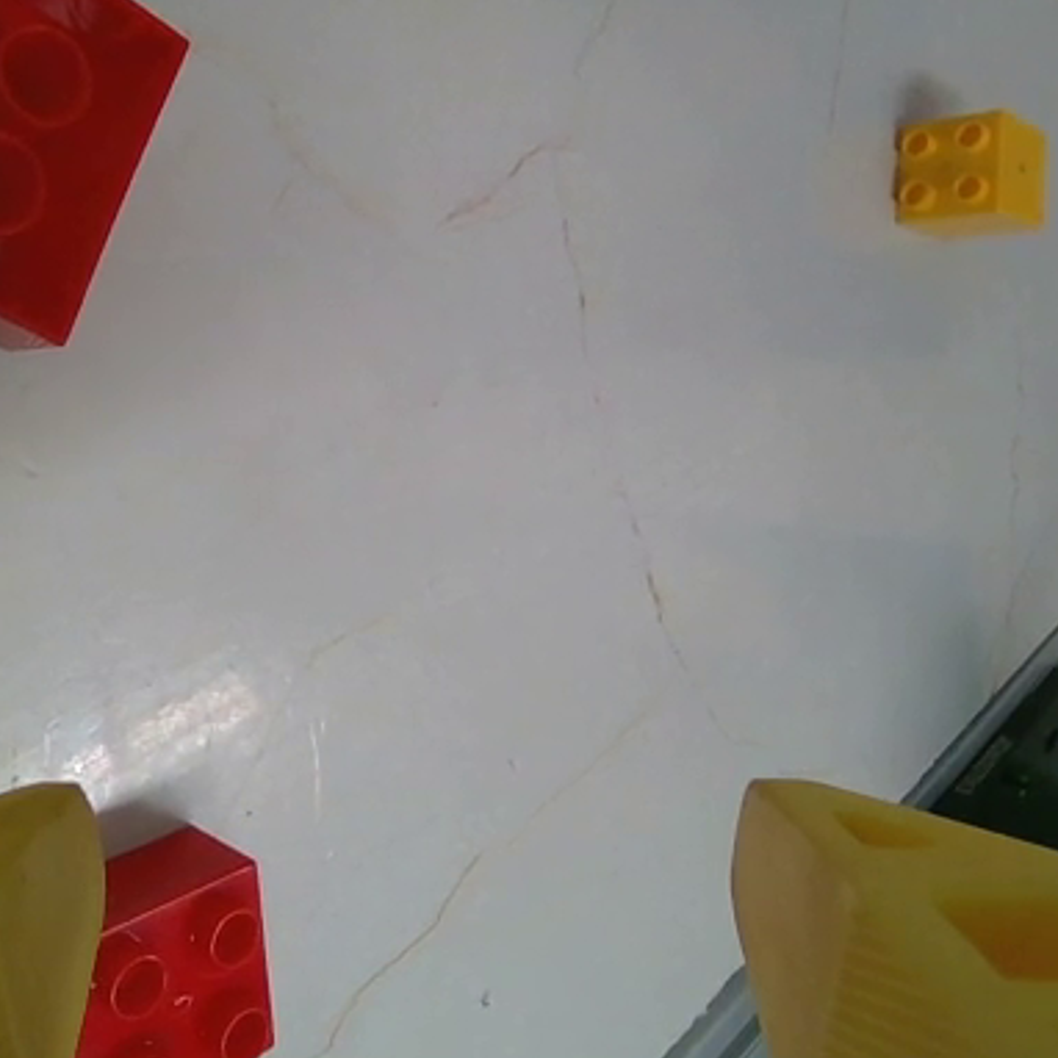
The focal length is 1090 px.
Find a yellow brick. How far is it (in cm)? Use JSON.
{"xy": [970, 173], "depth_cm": 33.4}
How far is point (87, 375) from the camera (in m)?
0.169
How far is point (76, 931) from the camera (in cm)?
8.9
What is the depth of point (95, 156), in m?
0.146
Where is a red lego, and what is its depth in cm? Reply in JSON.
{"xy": [178, 1017], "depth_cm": 15.9}
